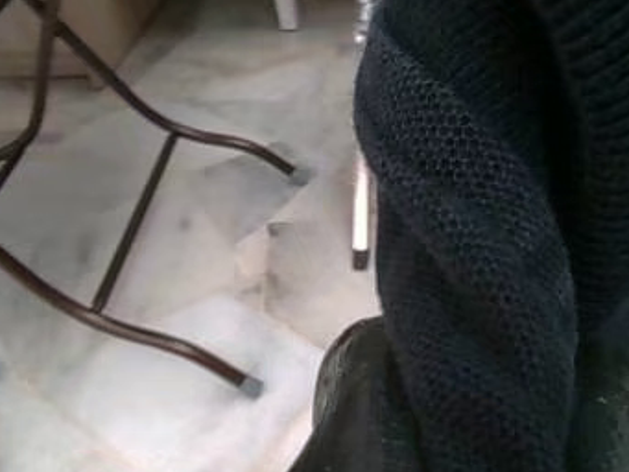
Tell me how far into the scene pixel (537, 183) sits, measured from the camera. Estimated at 0.061m.
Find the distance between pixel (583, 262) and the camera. Around 0.067m.
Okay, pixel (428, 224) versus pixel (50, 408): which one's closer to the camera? Pixel (428, 224) sits closer.
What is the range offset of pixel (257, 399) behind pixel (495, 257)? Something like 0.883m.
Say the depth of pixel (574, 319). Estimated at 0.060m.
